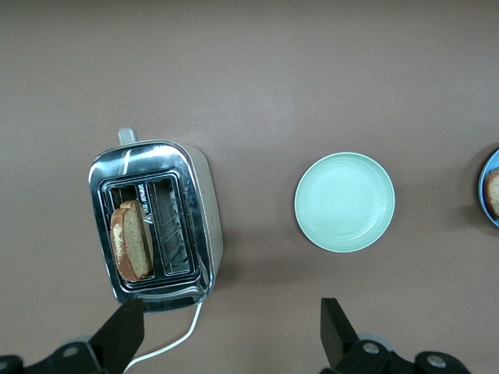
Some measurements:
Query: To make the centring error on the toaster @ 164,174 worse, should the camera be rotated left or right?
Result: right
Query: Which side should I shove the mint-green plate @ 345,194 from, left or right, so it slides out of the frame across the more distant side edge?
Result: right
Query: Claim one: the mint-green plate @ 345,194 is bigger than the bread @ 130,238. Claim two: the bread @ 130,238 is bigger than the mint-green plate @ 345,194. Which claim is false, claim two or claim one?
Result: claim two
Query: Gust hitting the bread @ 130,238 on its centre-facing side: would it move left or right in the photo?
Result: left
